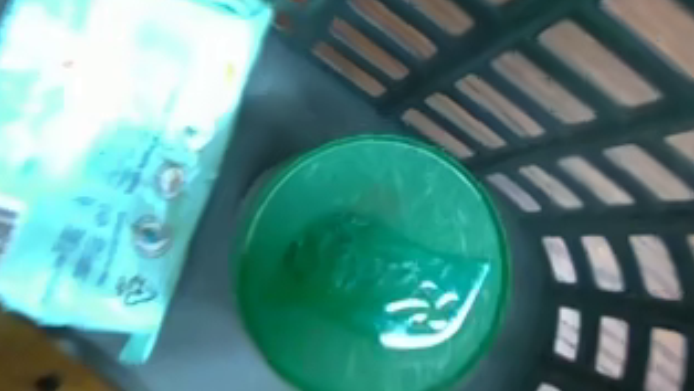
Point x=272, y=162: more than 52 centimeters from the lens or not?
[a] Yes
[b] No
[b] No
